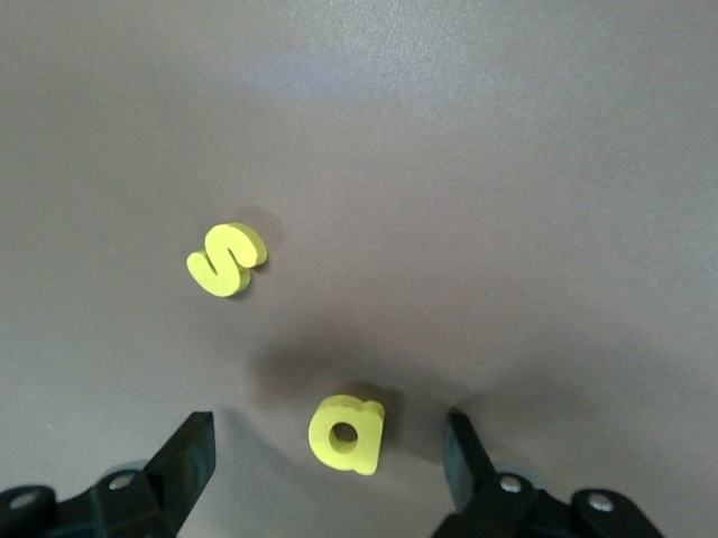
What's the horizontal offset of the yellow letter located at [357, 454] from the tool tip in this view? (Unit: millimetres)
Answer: 9 to the right
